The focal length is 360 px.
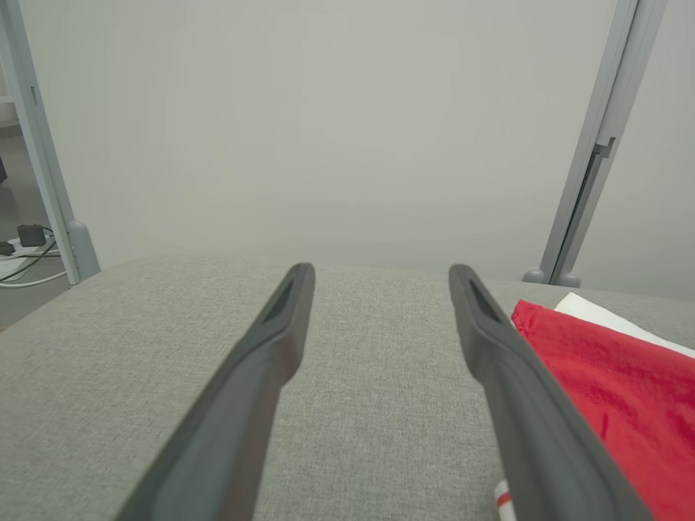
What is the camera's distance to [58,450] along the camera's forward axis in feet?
0.721

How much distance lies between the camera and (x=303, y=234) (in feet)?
2.388

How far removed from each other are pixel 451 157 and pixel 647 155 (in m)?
0.326

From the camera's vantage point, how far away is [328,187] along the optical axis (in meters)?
0.670

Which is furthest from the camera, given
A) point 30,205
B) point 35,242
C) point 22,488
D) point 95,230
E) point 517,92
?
point 30,205

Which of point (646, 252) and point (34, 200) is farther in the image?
point (34, 200)

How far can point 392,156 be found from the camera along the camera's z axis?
2.026 ft

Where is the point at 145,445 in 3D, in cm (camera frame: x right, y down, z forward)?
(-11.8, 10.9, 22.3)

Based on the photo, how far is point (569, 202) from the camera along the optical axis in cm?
59.3

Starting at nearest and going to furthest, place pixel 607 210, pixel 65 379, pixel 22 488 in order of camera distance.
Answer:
pixel 22 488 → pixel 65 379 → pixel 607 210

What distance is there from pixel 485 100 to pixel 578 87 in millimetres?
144

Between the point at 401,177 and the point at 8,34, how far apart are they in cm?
74.6

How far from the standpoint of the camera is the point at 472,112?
1.827 ft

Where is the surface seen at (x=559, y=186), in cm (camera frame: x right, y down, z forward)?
(37.1, -13.0, 58.3)

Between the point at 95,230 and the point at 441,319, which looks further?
the point at 95,230

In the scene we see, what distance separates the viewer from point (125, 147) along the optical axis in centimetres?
71.1

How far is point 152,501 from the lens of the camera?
0.176 ft

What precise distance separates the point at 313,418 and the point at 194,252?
0.652 m

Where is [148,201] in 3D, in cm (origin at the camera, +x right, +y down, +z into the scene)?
(-39.7, -11.9, 75.9)

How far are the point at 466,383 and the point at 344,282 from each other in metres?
0.178

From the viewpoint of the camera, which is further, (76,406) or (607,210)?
(607,210)

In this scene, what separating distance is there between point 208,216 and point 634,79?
0.789 m

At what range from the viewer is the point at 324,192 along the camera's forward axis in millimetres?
676
